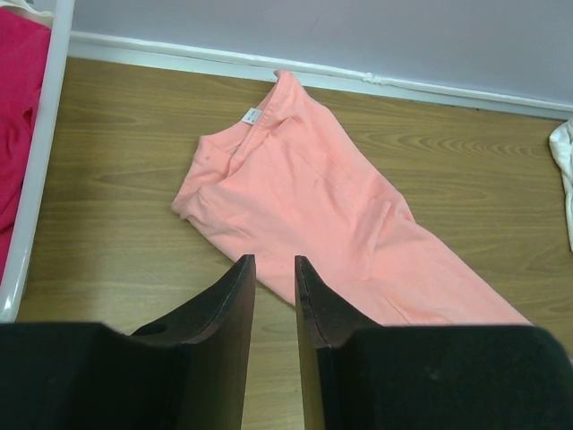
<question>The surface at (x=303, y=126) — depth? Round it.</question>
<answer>0.43 m.</answer>
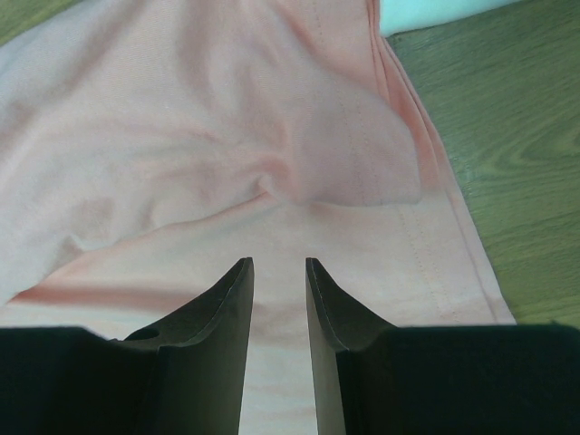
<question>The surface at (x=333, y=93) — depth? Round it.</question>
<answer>0.16 m.</answer>
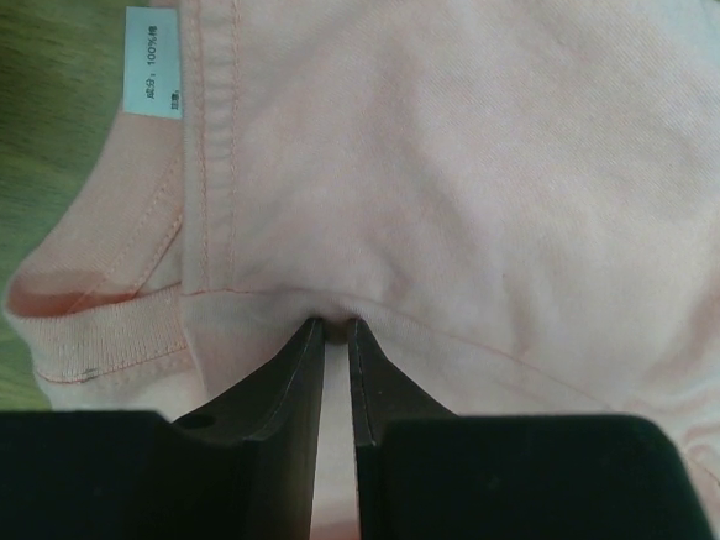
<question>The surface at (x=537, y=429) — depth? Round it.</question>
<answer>0.03 m.</answer>
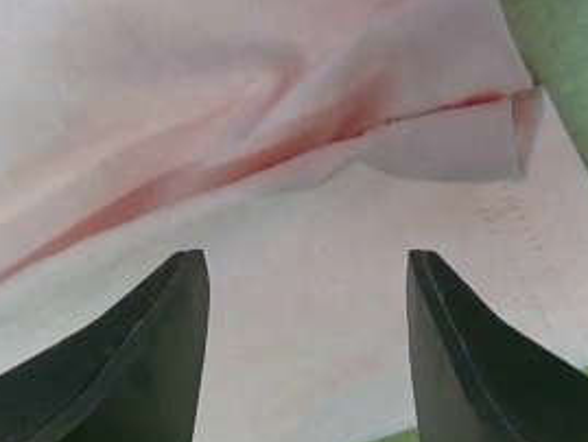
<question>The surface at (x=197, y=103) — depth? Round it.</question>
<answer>0.20 m.</answer>
